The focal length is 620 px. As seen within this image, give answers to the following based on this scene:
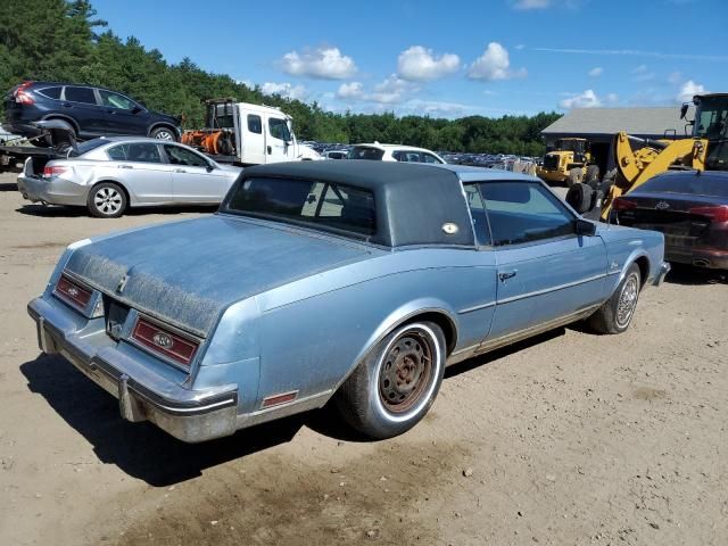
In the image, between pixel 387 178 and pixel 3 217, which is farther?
pixel 3 217

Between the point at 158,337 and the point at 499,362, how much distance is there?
9.39ft

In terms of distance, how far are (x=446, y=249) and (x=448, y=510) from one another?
1471mm

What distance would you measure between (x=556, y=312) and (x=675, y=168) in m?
10.7

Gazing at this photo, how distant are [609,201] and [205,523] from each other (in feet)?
35.7

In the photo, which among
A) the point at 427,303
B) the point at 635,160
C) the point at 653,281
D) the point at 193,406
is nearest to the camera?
the point at 193,406

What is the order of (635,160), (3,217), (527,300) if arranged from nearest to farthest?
(527,300)
(3,217)
(635,160)

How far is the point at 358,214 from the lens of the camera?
3684mm

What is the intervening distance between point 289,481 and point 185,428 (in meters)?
0.71

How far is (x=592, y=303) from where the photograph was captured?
200 inches

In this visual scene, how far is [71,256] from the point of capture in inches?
146

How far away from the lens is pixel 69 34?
57.1 m

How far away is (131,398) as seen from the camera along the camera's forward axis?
2.81 m

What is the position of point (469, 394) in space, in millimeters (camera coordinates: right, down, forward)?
(724, 834, 4273)

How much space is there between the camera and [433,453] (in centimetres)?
347

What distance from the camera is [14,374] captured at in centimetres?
416

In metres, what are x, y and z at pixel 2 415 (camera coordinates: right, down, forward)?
(-2.09, 0.83, 3.60)

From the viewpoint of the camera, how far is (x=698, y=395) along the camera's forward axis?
4469mm

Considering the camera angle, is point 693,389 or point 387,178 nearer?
point 387,178

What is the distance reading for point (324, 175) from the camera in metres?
4.01

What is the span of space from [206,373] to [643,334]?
14.9 ft

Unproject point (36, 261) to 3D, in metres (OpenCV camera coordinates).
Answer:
(-3.87, -0.14, 7.36)
